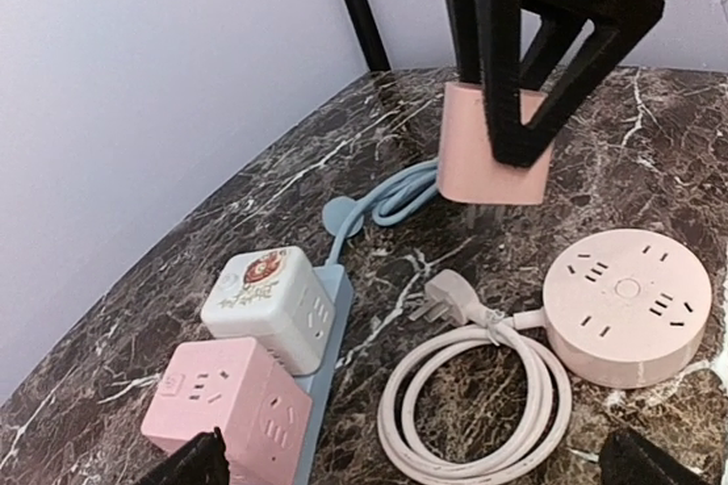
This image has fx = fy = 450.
In the camera image, if the gripper moves a little to the left, is it moving away from or toward the round pink socket hub?
away from

Is the round pink socket hub's center x pixel coordinate less than the pink cube located at (226,385)'s?
no

Would it be wrong to say the gripper is to the left of the pink cube located at (226,385) in the wrist camera image?
yes

Ranking the objects by how close they appear to the image's bottom edge, closest first, does the pink cube located at (226,385) rank above the round pink socket hub?
yes

